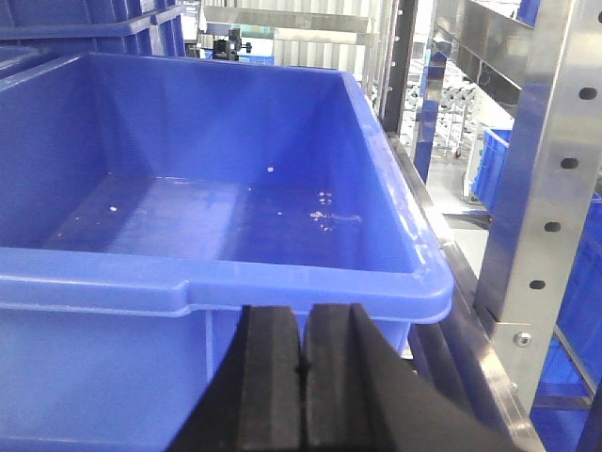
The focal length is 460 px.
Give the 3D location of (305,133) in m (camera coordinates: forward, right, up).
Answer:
(0.621, 0.005, 0.101)

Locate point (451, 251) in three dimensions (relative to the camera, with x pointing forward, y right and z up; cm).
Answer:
(52.8, 16.9, -4.8)

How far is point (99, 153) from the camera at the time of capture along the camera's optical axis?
614mm

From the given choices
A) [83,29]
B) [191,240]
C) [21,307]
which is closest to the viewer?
[21,307]

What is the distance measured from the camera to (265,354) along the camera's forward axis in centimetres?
8.9

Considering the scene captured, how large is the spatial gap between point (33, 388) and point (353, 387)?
21.0 centimetres

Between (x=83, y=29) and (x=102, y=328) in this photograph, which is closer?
(x=102, y=328)

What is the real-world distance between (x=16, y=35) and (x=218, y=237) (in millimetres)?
370

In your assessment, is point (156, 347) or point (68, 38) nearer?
point (156, 347)

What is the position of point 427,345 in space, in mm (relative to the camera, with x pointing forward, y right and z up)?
(409, 109, -119)

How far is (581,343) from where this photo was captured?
2.384 feet

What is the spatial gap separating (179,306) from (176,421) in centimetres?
9.0

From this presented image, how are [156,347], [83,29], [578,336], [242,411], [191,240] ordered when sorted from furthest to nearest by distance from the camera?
[578,336] → [83,29] → [191,240] → [156,347] → [242,411]

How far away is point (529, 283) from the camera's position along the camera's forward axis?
366 millimetres

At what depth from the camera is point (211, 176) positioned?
64.7 cm

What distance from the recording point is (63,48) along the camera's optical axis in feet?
1.971

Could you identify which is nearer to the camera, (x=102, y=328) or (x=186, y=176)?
(x=102, y=328)

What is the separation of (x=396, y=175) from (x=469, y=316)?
0.555 ft

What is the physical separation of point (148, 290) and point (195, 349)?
4.8 centimetres

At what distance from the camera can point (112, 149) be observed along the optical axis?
2.072 ft

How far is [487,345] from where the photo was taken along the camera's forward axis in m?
0.372

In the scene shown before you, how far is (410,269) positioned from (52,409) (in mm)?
191

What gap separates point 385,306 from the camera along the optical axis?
0.648 ft
